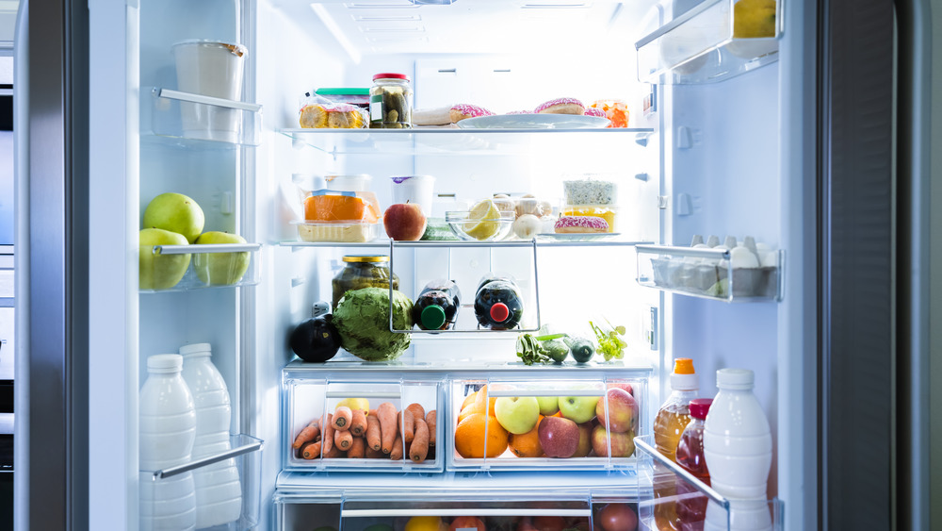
**Question:** Can you tell how far the white plate at pixel column 533, row 122 is from the camera?
**Answer:** Approx. 4.8 ft.

**Question:** Depth-wise, the bowl of lemon slice or the white plastic bottle at pixel column 738, row 439: which comes first?
**Answer:** The white plastic bottle.

**Question:** Find the distance between the pickle jar at pixel column 363, row 274 and the camera.
**Answer:** Approx. 5.2 ft.

**Question:** Distance between the white plate at pixel column 533, row 122 and the bunch of carrots at pixel column 370, row 434 please
**Answer:** Approx. 2.1 ft.

**Question:** What is the Euclidean distance between the pickle jar at pixel column 363, row 274 and the bowl of lemon slice at pixel column 480, row 223?
**Answer:** Approx. 0.9 ft.

**Question:** Pixel column 170, row 61 vs the bunch of carrots, which is nearer the lens?
**Answer:** Pixel column 170, row 61.

**Question:** How far is pixel column 789, row 96 from where the picture was taken?
**Answer:** Approx. 3.3 ft.

